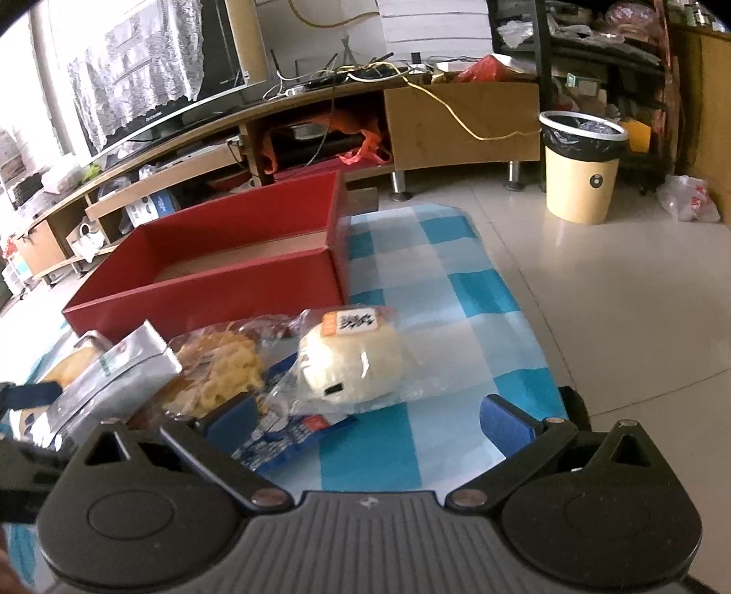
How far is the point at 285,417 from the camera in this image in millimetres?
191

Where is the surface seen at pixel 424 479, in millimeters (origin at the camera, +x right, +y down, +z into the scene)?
(30, 86, 166)

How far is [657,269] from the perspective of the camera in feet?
1.992

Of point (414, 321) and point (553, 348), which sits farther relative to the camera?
point (553, 348)

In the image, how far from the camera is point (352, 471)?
17.6 cm

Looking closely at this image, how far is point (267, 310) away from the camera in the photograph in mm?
242

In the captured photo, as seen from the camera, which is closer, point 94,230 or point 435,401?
point 435,401

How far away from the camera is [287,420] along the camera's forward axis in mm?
189

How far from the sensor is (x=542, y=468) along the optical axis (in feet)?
0.211

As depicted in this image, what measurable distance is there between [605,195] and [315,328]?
89.7 centimetres

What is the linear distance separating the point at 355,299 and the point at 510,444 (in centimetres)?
19.6

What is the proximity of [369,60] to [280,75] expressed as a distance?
33.1 centimetres

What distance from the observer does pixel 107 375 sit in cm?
16.9

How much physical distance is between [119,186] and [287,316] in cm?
111.8

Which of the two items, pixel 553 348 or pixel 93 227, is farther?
pixel 93 227

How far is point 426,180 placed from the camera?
109.9 cm

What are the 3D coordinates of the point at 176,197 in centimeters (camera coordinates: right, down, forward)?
(-65.4, -41.0, 97.8)

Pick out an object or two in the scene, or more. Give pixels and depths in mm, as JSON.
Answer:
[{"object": "low TV shelf", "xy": [319, 119], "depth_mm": 849}, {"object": "bun", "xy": [352, 360], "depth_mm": 168}, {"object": "cream waste bin", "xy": [583, 178], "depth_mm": 685}, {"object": "blue-and-white checked cloth", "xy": [448, 357], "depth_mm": 221}, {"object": "blue packet", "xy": [283, 438], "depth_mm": 183}]
